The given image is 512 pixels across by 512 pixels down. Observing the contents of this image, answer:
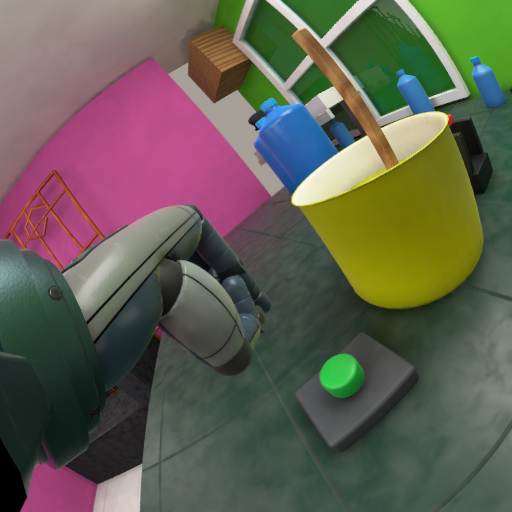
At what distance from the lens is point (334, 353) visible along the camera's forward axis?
1.024ft

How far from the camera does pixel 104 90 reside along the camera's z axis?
143.8cm

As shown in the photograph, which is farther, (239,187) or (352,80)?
(239,187)

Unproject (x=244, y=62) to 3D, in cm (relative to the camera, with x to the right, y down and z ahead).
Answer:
(-10.3, -173.4, 165.2)

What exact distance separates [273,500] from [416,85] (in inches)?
55.97

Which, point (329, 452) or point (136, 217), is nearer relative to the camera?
point (329, 452)

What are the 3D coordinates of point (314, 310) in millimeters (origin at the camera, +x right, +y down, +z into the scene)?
(108, 101, 425)

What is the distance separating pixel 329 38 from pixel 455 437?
1.71 m

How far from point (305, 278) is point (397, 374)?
1.163ft

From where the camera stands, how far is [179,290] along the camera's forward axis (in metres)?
0.08

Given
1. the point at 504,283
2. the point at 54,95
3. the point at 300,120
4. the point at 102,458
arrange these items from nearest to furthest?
the point at 504,283 → the point at 300,120 → the point at 54,95 → the point at 102,458

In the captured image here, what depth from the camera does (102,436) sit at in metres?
1.20

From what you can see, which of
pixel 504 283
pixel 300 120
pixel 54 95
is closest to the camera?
pixel 504 283

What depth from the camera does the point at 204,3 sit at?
116.7cm

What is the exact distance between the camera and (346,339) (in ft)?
1.04

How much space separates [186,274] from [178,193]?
187.0cm

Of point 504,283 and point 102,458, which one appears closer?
point 504,283

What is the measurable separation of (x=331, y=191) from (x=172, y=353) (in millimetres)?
649

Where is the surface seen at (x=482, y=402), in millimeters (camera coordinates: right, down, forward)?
(209, 135, 118)

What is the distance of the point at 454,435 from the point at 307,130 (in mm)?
1015

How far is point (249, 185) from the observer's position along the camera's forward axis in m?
1.92

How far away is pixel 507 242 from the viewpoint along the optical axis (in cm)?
20.3

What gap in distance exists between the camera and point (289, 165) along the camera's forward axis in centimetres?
97.6
